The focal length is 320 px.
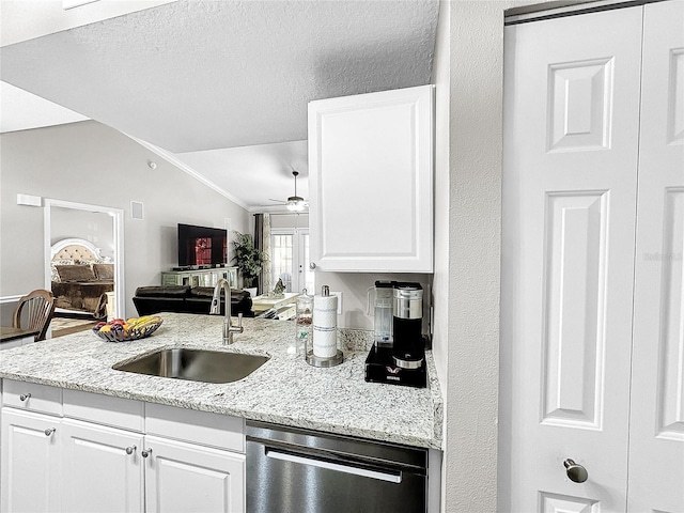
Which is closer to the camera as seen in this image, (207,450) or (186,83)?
(207,450)

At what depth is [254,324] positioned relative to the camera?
2100 millimetres

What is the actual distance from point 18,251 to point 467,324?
5.14m

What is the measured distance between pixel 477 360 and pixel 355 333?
35.2 inches

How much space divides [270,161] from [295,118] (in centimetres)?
364

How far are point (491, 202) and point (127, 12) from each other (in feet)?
4.59

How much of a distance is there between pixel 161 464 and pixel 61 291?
21.3ft

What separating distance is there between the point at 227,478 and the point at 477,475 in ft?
2.60

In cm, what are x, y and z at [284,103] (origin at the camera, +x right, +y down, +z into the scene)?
(-31, -84, 173)

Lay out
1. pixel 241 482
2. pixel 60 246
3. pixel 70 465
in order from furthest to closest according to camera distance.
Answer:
pixel 60 246, pixel 70 465, pixel 241 482

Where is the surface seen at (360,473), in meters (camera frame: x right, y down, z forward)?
(0.06, 0.64, 0.93)

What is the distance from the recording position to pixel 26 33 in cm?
127

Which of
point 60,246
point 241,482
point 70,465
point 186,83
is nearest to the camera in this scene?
point 241,482

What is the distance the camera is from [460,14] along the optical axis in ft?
2.59

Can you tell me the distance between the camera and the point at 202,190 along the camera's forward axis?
6727mm

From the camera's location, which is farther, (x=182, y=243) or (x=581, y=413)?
(x=182, y=243)

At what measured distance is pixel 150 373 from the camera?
1583 millimetres

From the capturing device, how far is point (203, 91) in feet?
5.28

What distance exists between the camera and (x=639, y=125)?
726mm

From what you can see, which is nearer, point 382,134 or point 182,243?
point 382,134

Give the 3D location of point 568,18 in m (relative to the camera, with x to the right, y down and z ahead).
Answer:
(0.55, -0.58, 0.77)

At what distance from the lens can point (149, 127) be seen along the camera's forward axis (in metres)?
2.07

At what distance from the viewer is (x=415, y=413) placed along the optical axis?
981 mm
